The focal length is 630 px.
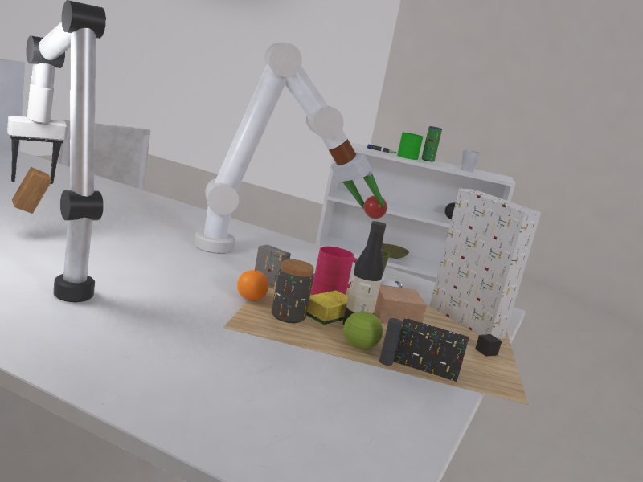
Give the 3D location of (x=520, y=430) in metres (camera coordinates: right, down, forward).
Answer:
(0.850, 0.812, 2.702)

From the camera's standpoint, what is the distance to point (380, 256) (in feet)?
4.28

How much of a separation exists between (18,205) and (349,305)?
2.532 feet

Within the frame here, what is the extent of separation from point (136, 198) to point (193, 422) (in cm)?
127.0

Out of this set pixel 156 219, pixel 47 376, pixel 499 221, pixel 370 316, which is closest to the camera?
pixel 47 376

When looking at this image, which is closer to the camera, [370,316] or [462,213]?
[370,316]

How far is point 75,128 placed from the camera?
115.5 centimetres

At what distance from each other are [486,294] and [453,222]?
19.1cm

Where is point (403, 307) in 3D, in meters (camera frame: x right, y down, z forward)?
(0.180, 0.147, 1.398)

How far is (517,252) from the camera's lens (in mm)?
1372

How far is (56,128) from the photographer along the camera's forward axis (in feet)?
4.54

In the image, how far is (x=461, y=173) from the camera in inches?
93.42

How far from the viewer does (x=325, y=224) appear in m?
2.61

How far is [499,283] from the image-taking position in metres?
1.40

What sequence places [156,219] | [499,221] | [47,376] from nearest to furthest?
[47,376] → [499,221] → [156,219]

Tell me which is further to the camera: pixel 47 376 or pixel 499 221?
pixel 499 221

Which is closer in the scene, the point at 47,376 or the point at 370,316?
the point at 47,376

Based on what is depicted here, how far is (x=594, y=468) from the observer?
8.273 feet

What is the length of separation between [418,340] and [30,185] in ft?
2.99

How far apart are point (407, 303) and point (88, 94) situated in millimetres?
775

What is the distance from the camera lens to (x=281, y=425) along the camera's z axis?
36.91 inches

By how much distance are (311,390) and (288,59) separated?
859 mm

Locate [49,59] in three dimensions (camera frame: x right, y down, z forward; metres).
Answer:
(-0.558, -0.372, 1.298)
